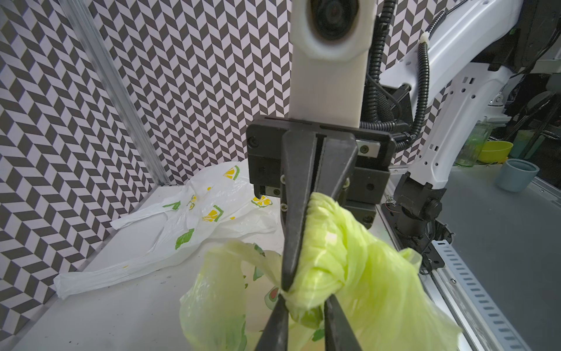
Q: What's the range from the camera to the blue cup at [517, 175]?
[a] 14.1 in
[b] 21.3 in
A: [b] 21.3 in
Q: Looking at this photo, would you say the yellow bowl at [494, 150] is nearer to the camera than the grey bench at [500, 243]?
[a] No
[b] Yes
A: [a] No
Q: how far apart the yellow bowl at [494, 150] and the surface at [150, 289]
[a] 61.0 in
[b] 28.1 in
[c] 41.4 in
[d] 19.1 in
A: [c] 41.4 in
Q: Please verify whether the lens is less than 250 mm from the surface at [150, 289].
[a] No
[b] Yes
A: [a] No
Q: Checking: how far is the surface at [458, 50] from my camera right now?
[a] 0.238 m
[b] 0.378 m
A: [a] 0.238 m
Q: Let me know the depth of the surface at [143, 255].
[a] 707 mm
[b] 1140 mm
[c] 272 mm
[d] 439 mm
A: [d] 439 mm
